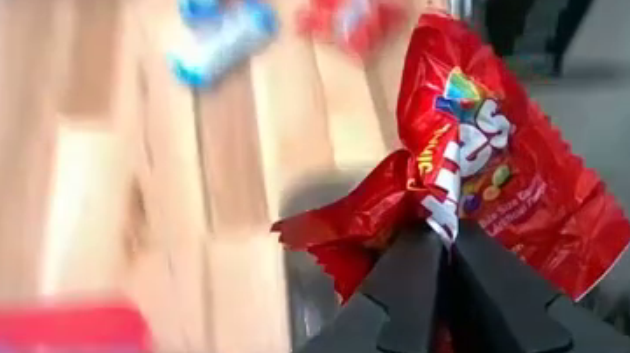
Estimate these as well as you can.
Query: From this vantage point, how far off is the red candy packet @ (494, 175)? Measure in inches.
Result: 4.4 inches
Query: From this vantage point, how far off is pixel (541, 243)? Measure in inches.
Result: 4.6 inches
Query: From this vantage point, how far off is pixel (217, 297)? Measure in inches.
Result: 13.6 inches
